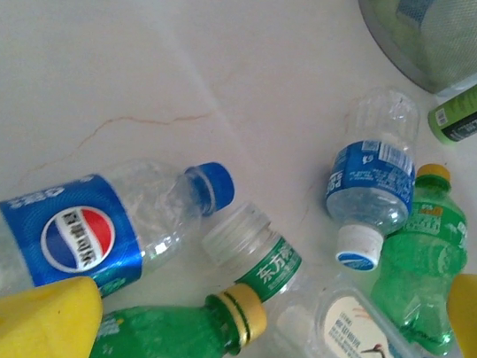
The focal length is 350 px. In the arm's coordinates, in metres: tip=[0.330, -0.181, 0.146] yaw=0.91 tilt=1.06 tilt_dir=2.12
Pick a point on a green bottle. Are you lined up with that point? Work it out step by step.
Green bottle: pixel (143, 341)
Spot straight below the gripper: (175, 318)
Error right in the image: about -0.015 m
Error up in the image: about -0.009 m
Image right, in the arm's axes = (cos(yaw), sin(yaw)) = (cos(0.91), sin(0.91)) = (0.614, 0.790)
Image up, in the arm's axes = (-sin(yaw), cos(yaw)) = (-0.790, 0.614)
Move = error right * image right + error up * image up = -0.015 * (0.614, 0.790) + (-0.009) * (-0.790, 0.614) = (-0.002, -0.017) m
New position = tip + move = (0.330, -0.181) + (-0.002, -0.017) = (0.328, -0.198) m
Length of the move = sqrt((-0.002)^2 + (-0.017)^2) = 0.017 m
Lined up (within 0.02 m)? 0.017 < 0.02, so yes
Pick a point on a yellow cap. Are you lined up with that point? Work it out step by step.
Yellow cap: pixel (240, 298)
Spot straight below the gripper: (175, 318)
Error right in the image: about 0.035 m
Error up in the image: about 0.012 m
Image right, in the arm's axes = (cos(yaw), sin(yaw)) = (cos(0.91), sin(0.91)) = (0.614, 0.790)
Image up, in the arm's axes = (-sin(yaw), cos(yaw)) = (-0.790, 0.614)
Move = error right * image right + error up * image up = 0.035 * (0.614, 0.790) + 0.012 * (-0.790, 0.614) = (0.012, 0.035) m
New position = tip + move = (0.330, -0.181) + (0.012, 0.035) = (0.342, -0.146) m
Length of the move = sqrt(0.012^2 + 0.035^2) = 0.037 m
Lined up (within 0.02 m)? 0.037 >= 0.02, so no
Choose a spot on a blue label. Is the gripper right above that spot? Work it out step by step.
Blue label: pixel (73, 230)
Spot straight below the gripper: (175, 318)
Error right in the image: about -0.050 m
Error up in the image: about 0.031 m
Image right, in the arm's axes = (cos(yaw), sin(yaw)) = (cos(0.91), sin(0.91)) = (0.614, 0.790)
Image up, in the arm's axes = (-sin(yaw), cos(yaw)) = (-0.790, 0.614)
Move = error right * image right + error up * image up = -0.050 * (0.614, 0.790) + 0.031 * (-0.790, 0.614) = (-0.055, -0.020) m
New position = tip + move = (0.330, -0.181) + (-0.055, -0.020) = (0.275, -0.201) m
Length of the move = sqrt((-0.055)^2 + (-0.020)^2) = 0.059 m
Lined up (within 0.02 m)? 0.059 >= 0.02, so no
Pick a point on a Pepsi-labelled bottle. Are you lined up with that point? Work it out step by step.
Pepsi-labelled bottle: pixel (110, 226)
Spot straight below the gripper: (175, 318)
Error right in the image: about -0.036 m
Error up in the image: about 0.035 m
Image right, in the arm's axes = (cos(yaw), sin(yaw)) = (cos(0.91), sin(0.91)) = (0.614, 0.790)
Image up, in the arm's axes = (-sin(yaw), cos(yaw)) = (-0.790, 0.614)
Move = error right * image right + error up * image up = -0.036 * (0.614, 0.790) + 0.035 * (-0.790, 0.614) = (-0.050, -0.007) m
New position = tip + move = (0.330, -0.181) + (-0.050, -0.007) = (0.280, -0.188) m
Length of the move = sqrt((-0.050)^2 + (-0.007)^2) = 0.050 m
Lined up (within 0.02 m)? 0.050 >= 0.02, so no
